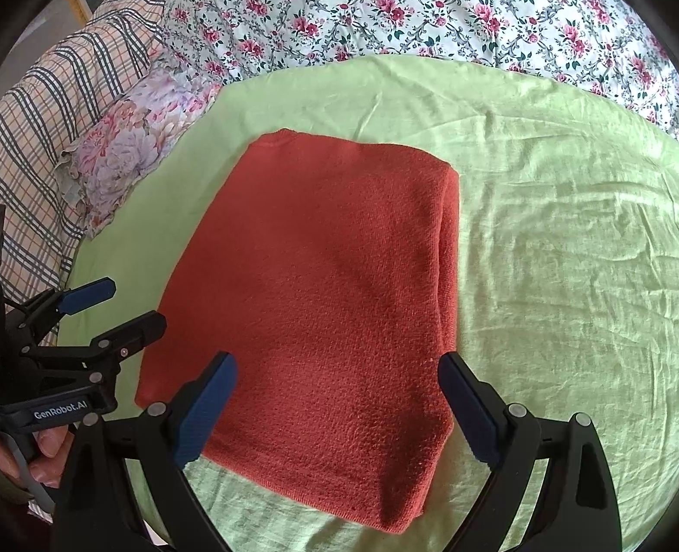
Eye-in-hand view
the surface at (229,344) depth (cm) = 16.3
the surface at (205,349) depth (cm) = 16.4
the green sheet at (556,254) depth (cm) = 17.1
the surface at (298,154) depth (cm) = 25.0
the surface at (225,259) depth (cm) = 19.7
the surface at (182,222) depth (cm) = 31.4
